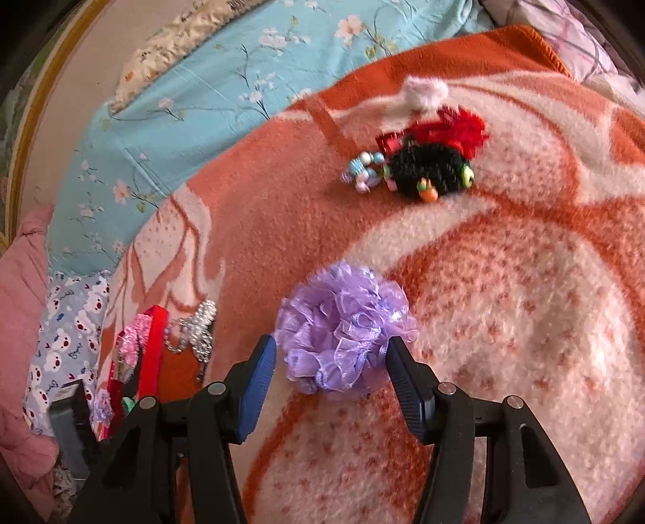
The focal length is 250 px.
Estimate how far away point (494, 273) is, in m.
0.12
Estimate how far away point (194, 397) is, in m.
0.07
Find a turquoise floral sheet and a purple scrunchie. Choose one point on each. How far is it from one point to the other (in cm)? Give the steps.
Turquoise floral sheet: at (231, 97), depth ≈ 34.4 cm
Purple scrunchie: at (334, 328), depth ≈ 12.3 cm
Gap in the image plane ≈ 39.6 cm
Depth gap = 34.4 - 12.3 = 22.1 cm
Total distance = √(gap in the image plane² + depth gap²) = √(39.6² + 22.1²) = 45.3 cm
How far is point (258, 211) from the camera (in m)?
0.30
